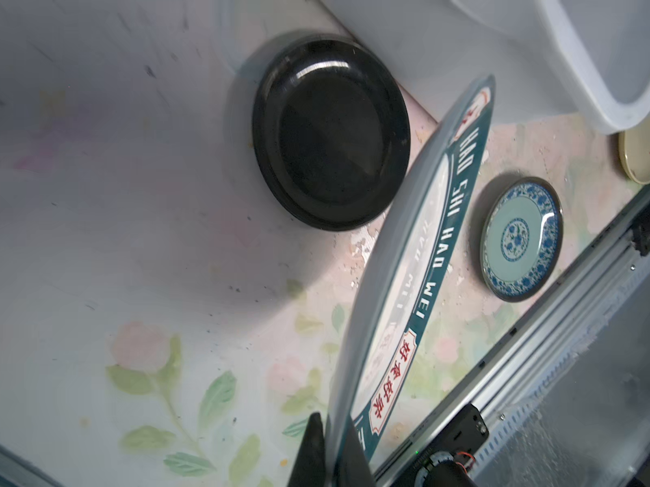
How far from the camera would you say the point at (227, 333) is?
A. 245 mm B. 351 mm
A
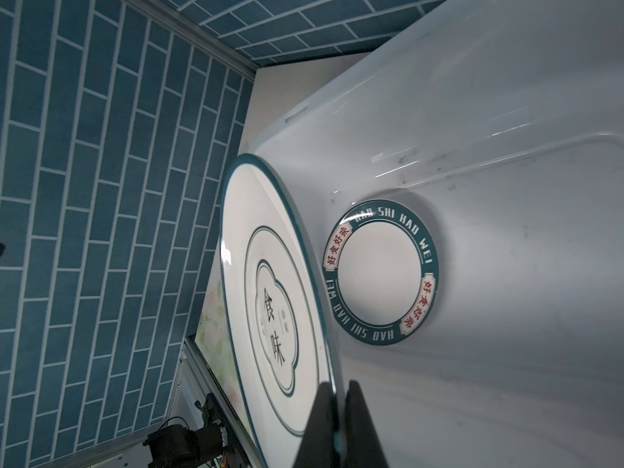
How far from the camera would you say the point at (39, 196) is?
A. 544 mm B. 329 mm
A
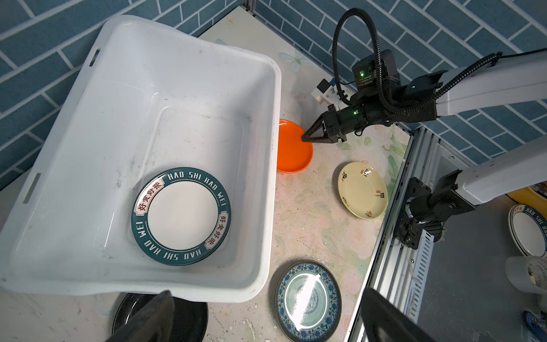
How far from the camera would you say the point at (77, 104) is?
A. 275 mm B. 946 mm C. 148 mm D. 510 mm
A
